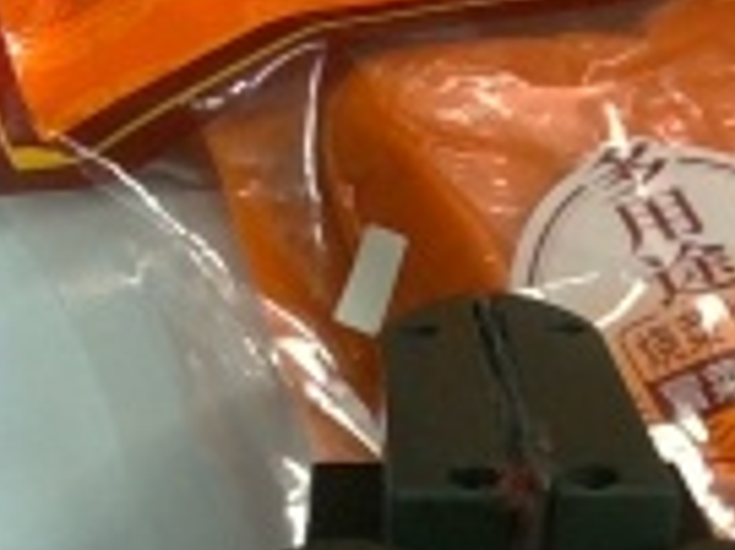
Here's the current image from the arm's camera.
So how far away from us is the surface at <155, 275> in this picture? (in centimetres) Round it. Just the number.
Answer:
10
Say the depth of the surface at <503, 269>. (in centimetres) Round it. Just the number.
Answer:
10
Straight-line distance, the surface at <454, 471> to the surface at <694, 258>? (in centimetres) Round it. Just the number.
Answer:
4
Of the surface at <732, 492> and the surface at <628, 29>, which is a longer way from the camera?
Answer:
surface at <628, 29>
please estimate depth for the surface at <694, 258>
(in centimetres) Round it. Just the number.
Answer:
10
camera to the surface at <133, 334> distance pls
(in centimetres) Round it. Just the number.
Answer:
10
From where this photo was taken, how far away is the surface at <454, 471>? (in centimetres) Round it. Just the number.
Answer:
8
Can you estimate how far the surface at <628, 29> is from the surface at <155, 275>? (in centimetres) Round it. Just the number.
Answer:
5
